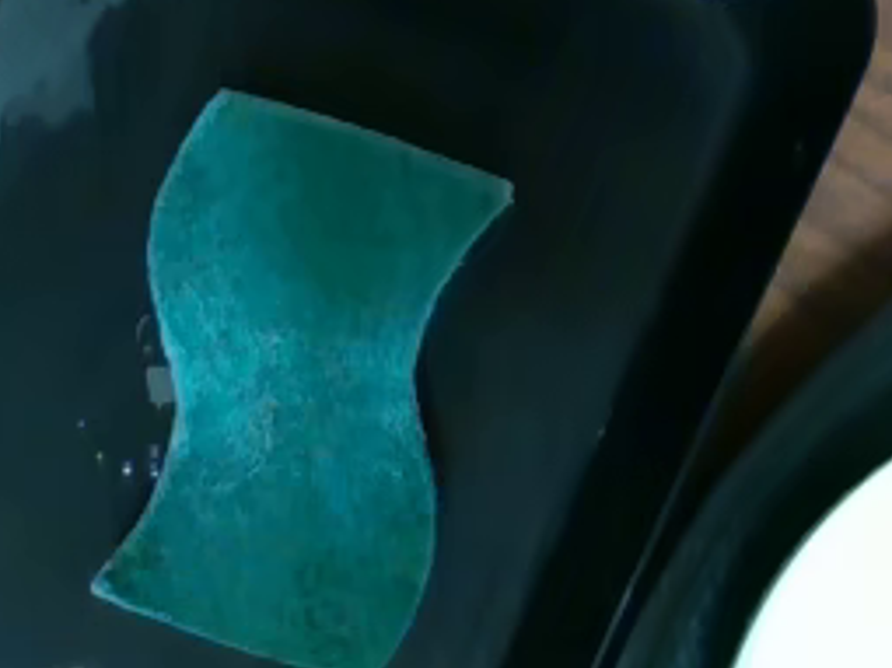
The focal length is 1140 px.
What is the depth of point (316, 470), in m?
0.246
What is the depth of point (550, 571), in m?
0.278
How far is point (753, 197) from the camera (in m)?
0.256
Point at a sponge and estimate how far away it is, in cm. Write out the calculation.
Location: (316, 222)
Edge pixels: (235, 648), (347, 128)
Apparent size = √((347 − 235)² + (648 − 128)²) = 532 px
Physical size ≈ 11.4 cm
Distance = focal length × physical size ÷ apparent size = 1140 × 11.4 ÷ 532 = 24.4 cm
